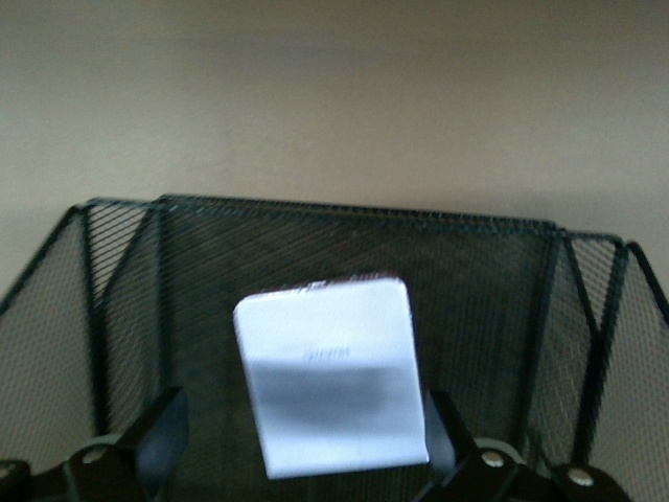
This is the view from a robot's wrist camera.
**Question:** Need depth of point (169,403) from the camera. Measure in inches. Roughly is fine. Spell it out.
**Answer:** five inches

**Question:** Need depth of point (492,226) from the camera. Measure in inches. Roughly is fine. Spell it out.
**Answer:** nine inches

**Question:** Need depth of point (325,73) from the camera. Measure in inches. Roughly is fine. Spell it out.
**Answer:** nine inches

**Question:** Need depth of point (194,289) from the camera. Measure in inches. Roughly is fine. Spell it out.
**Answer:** ten inches

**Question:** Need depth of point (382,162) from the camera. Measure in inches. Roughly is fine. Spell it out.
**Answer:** nine inches

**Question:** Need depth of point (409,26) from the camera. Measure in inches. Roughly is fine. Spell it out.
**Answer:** nine inches

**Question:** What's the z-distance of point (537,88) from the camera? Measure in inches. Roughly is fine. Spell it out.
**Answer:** nine inches

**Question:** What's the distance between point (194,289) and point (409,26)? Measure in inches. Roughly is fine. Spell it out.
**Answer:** eight inches

